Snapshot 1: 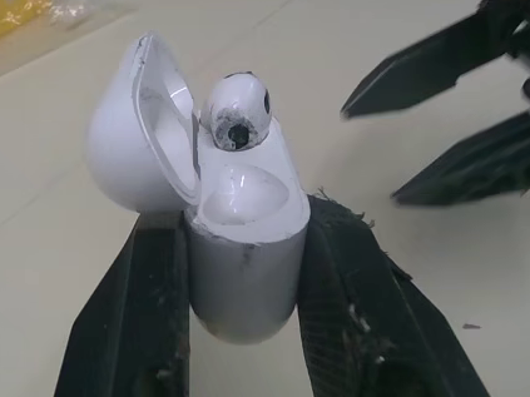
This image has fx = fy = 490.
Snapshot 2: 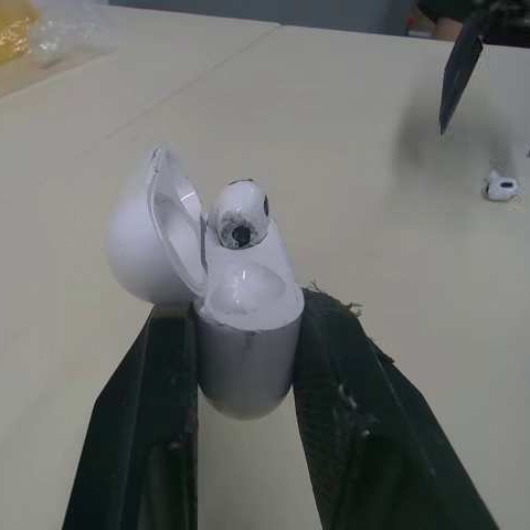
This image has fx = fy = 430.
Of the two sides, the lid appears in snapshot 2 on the left.
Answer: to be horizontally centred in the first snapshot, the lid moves right.
